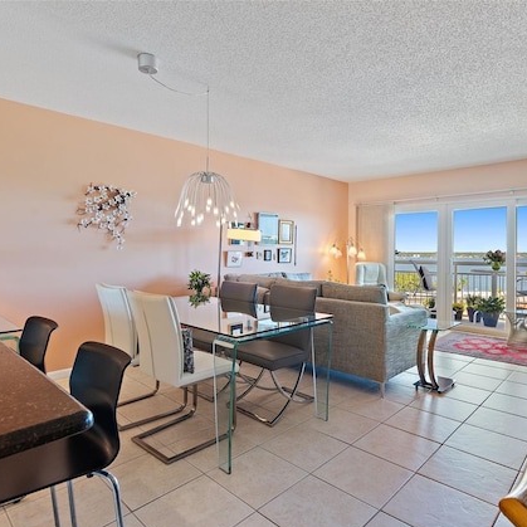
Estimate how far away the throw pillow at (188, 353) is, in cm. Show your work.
Edge pixels: (186, 327), (189, 373)
True span ~ 29.9 cm
Apparent span = sqrt((189 - 186)**2 + (373 - 327)**2) = 46 px
Focal length ~ 370 px
Distance from the camera = focal length * true span / apparent span = 370 * 29.9 / 46 = 240.5 cm
